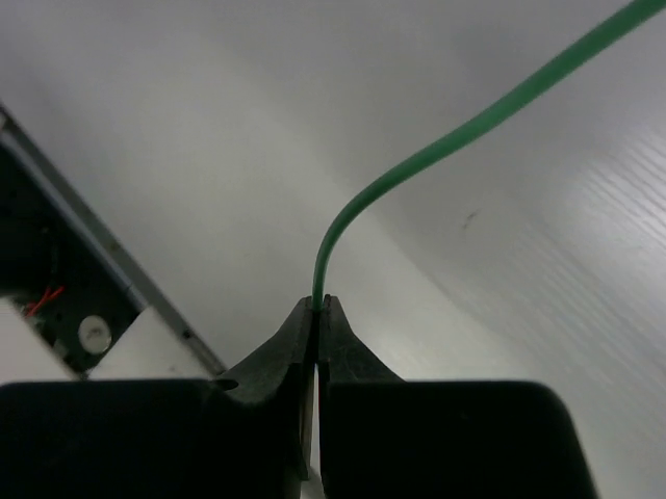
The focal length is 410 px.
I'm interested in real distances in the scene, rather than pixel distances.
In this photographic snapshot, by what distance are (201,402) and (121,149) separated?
315 mm

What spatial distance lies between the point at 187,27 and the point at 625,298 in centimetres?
31.1

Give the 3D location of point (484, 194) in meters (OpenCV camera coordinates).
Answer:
(0.082, -0.032, 0.226)

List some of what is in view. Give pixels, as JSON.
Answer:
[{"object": "cable", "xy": [416, 166]}]

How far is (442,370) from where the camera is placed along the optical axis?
0.788ft

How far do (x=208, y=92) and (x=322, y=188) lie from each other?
10.4 centimetres

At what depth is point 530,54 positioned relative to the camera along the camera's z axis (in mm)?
214

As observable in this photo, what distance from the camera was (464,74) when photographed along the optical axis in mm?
225

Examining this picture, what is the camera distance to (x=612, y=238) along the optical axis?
20.9cm

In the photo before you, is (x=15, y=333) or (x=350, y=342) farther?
(x=15, y=333)

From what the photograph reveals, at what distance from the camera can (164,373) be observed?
0.987ft

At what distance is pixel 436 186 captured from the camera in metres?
0.234

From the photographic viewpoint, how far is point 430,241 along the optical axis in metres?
0.237

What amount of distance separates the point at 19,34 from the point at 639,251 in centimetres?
45.0

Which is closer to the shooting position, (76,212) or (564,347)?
(564,347)

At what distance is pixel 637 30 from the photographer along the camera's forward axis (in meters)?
0.199

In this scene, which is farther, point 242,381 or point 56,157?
point 56,157

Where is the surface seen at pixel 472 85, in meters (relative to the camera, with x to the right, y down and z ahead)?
(0.076, -0.091, 0.224)
